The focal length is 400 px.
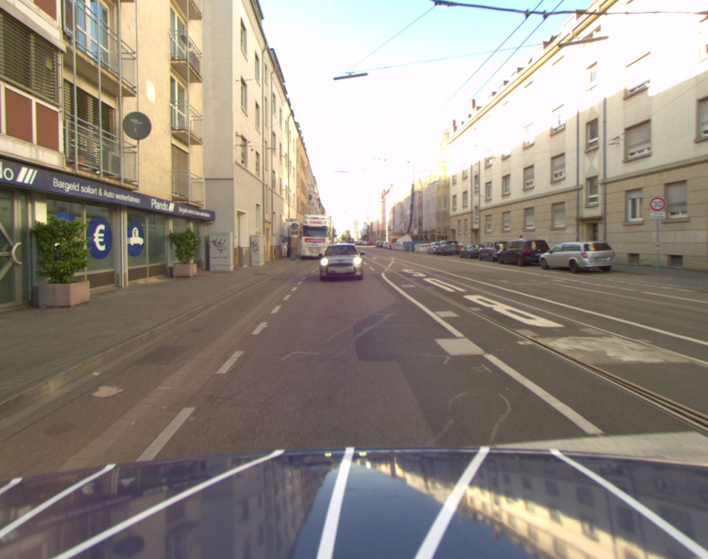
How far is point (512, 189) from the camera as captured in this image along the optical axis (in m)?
33.9

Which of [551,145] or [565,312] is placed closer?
[565,312]

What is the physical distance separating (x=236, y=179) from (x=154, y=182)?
20.2ft

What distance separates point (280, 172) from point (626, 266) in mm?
25967

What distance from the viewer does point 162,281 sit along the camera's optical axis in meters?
14.8

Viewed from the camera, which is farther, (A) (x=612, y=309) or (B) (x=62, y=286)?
(A) (x=612, y=309)

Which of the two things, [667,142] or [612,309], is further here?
[667,142]

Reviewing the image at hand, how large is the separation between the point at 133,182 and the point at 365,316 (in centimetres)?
806

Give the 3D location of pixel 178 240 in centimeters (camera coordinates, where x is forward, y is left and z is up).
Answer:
(1523, 675, 152)

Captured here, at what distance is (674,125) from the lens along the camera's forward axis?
17269 millimetres

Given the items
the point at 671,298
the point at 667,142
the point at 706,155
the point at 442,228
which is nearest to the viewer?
the point at 671,298

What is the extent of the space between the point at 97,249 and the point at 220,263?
838 centimetres

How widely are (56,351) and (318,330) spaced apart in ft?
13.3

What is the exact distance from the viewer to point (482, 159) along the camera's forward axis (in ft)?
133

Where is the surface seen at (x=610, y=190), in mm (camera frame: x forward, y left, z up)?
(21710, -14089, 4949)

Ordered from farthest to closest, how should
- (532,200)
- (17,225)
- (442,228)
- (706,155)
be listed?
1. (442,228)
2. (532,200)
3. (706,155)
4. (17,225)

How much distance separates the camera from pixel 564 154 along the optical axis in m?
26.2

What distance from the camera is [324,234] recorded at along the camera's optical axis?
109 feet

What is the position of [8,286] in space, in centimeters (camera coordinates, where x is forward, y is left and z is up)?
(821, 715, -13)

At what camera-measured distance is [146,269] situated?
44.7ft

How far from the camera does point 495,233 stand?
37.6 m

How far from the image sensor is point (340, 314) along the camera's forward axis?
9.12 m

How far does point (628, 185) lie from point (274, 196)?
22.8 m
